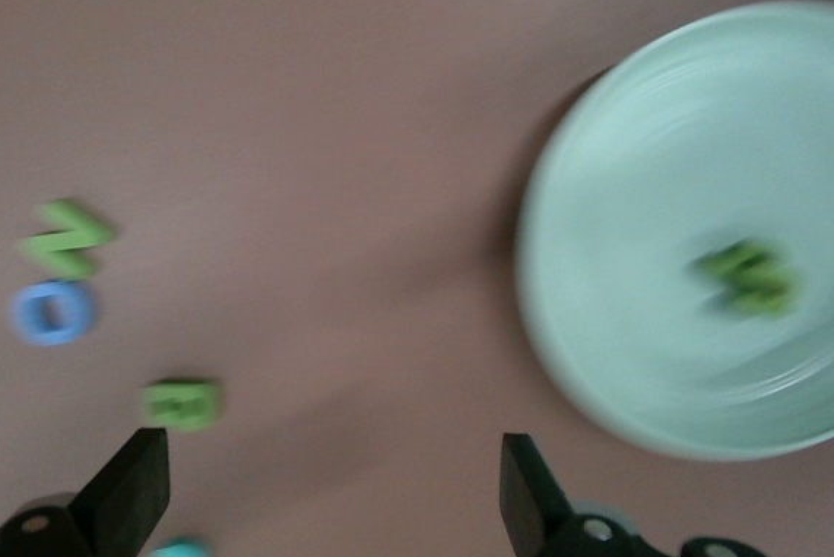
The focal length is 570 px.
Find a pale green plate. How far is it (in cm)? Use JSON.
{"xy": [695, 151], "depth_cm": 25.5}
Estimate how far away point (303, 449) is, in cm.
28.7
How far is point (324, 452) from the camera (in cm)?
28.7
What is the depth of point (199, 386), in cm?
28.1
